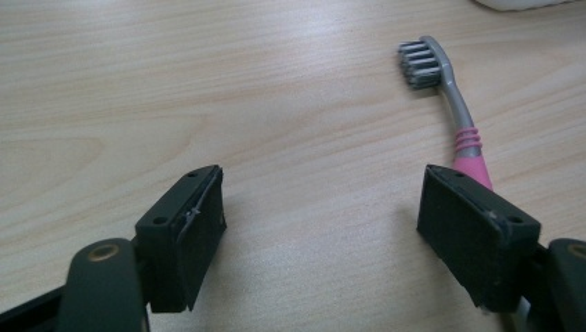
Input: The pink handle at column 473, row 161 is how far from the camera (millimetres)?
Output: about 108 mm
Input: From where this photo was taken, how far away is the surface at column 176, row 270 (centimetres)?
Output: about 6.4 cm
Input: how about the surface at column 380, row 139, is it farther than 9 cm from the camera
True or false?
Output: true
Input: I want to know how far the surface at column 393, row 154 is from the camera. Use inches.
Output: about 4.8 in
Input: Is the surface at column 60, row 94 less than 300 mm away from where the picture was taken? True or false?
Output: true
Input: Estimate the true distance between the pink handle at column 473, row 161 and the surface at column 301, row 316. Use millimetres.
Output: about 80 mm
